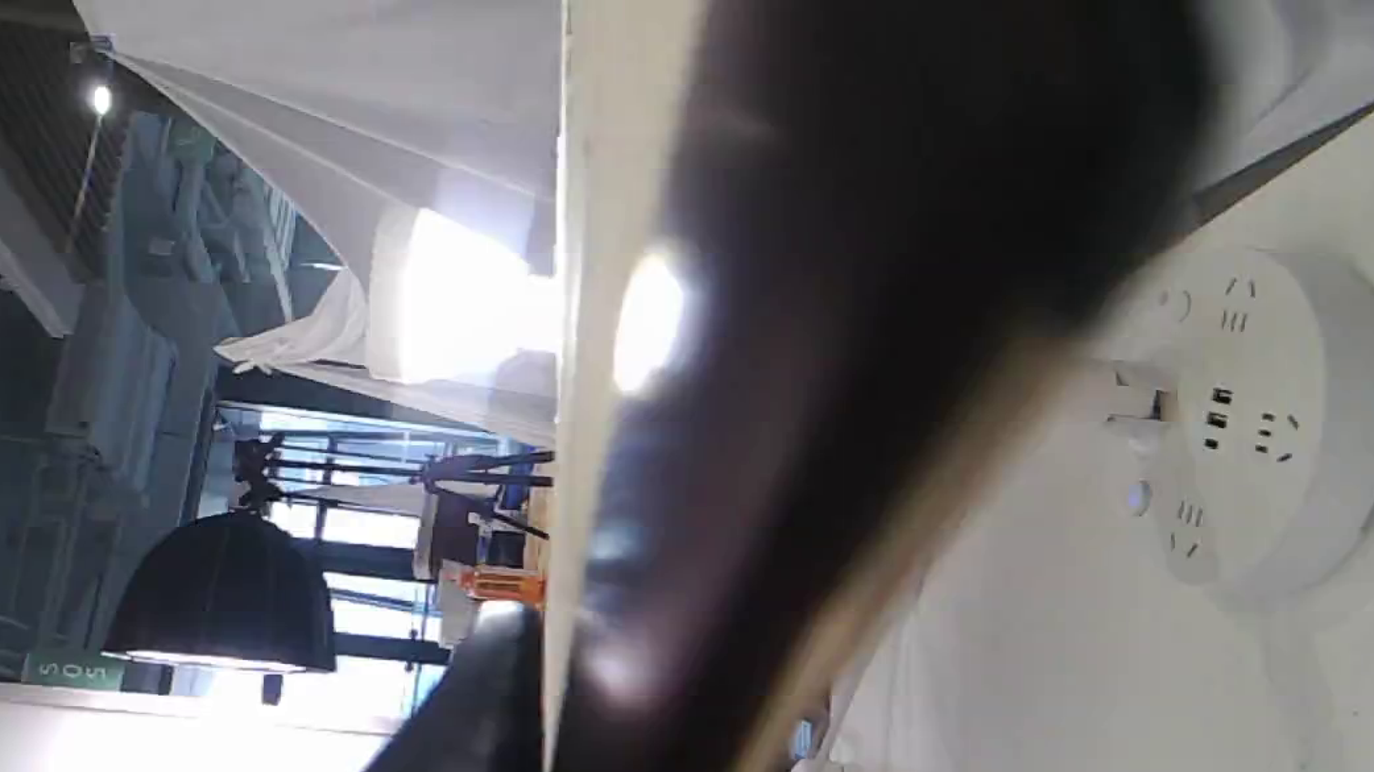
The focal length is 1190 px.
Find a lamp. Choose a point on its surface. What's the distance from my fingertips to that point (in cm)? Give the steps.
Where the fingertips would meet: at (573, 702), depth ≈ 12.1 cm
Lamp: at (227, 594), depth ≈ 422.7 cm
Forward = object depth - fingertip depth = 422.7 - 12.1 = 410.6 cm
Right of the fingertips ≈ -121.4 cm
Down from the fingertips ≈ 62.3 cm
Distance = √(forward² + right² + down²) = √(410.6² + (-121.4)² + 62.3²) = 432.7 cm
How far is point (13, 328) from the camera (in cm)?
528.7
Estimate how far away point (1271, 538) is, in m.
0.455
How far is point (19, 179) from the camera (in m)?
4.803
